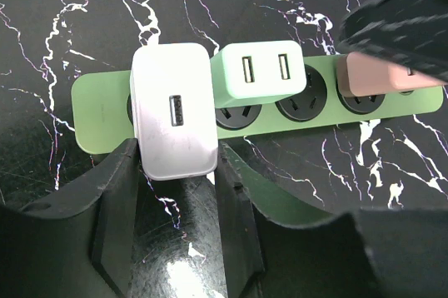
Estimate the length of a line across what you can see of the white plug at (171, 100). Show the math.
True size ≈ 5.4 cm
Edge pixels: (166, 44), (180, 177)
Size in pixels = sqrt((180 - 166)^2 + (177 - 44)^2) = 134 px
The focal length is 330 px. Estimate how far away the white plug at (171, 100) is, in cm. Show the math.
Distance from the camera = focal length * true size / size in pixels = 330 * 5.4 / 134 = 13.3 cm
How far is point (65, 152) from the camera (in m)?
0.204
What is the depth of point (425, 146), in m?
0.248
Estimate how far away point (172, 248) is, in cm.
20.1
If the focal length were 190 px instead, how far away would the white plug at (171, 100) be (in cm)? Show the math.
Distance from the camera = focal length * true size / size in pixels = 190 * 5.4 / 134 = 7.7 cm
